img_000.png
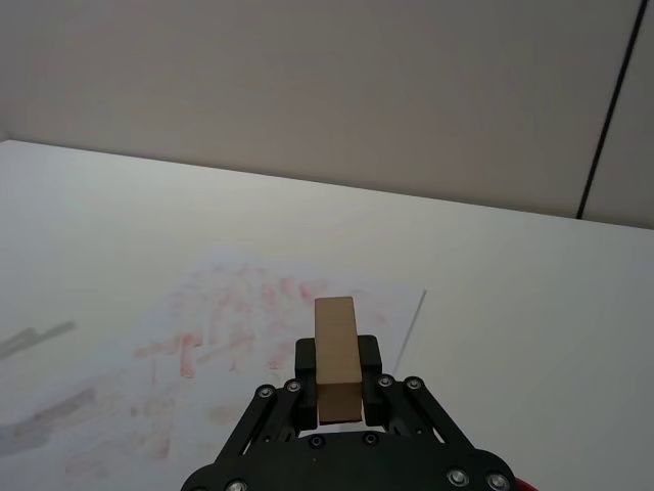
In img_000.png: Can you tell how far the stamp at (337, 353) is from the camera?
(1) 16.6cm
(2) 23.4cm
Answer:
(1)
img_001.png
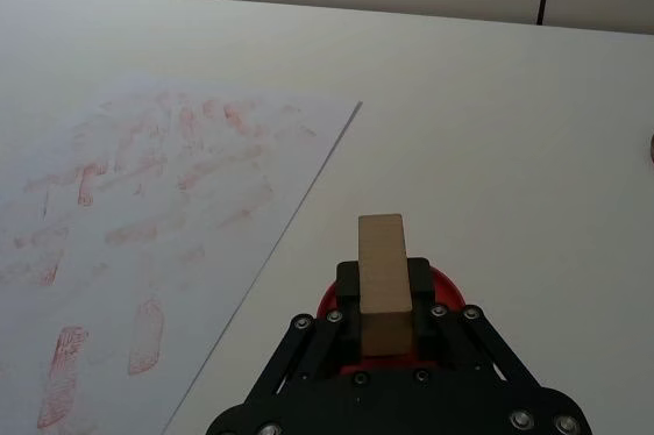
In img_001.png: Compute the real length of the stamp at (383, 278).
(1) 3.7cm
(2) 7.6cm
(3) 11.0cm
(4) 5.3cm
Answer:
(4)
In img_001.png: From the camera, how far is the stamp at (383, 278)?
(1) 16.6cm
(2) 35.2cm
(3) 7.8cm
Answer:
(1)
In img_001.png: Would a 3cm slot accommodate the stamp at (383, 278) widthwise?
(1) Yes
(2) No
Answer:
(1)
